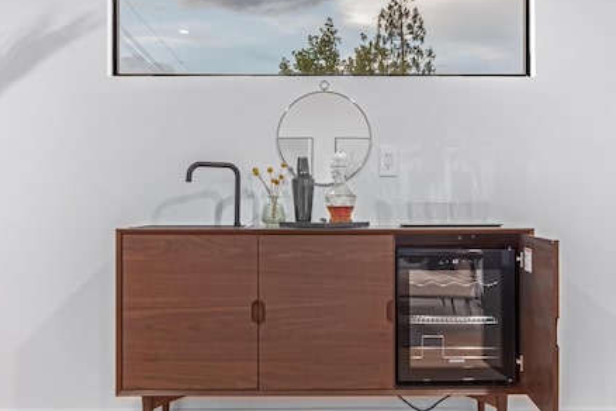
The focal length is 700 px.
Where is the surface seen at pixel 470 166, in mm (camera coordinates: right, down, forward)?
(651, -155, 2774)

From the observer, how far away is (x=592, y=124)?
275cm

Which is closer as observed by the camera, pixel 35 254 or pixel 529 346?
pixel 529 346

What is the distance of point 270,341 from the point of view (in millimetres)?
2383

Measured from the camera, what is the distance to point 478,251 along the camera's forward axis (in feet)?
7.91

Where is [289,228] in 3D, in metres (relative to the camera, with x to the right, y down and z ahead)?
(-0.07, 0.08, 2.41)

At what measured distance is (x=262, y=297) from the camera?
2379 mm

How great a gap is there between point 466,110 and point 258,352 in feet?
4.13

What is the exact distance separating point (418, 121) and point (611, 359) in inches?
48.0

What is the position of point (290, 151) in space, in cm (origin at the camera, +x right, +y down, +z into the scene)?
(-7, -22, 278)

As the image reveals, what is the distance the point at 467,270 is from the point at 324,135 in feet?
2.61

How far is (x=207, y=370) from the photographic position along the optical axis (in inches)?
93.9

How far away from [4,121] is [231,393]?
1412 mm

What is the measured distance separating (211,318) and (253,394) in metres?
0.30

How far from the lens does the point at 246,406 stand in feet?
9.11

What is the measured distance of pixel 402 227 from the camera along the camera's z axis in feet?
8.17

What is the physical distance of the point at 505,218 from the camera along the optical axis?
2774 millimetres

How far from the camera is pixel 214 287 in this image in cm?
238

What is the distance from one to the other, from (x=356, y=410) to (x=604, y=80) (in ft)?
5.38

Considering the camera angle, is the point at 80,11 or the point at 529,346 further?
the point at 80,11

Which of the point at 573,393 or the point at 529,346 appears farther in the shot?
the point at 573,393
